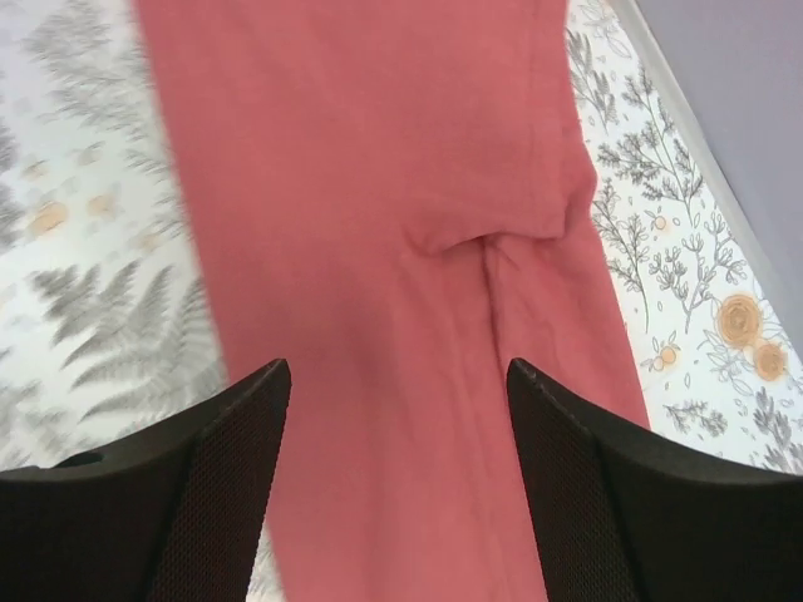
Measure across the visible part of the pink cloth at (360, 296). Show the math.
Real size ≈ 23.9 cm
Edge pixels: (217, 324), (601, 250)
Size in the image = √((601 − 217)² + (324 − 250)²) = 391 px
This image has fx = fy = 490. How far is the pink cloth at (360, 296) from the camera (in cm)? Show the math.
Distance = focal length × real size / size in the image = 490 × 23.9 / 391 = 30.0 cm
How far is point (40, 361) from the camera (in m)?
0.264
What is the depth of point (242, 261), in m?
0.280
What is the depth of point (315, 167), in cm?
29.0
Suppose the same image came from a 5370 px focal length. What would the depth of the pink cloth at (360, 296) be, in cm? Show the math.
Distance = focal length × real size / size in the image = 5370 × 23.9 / 391 = 328.2 cm
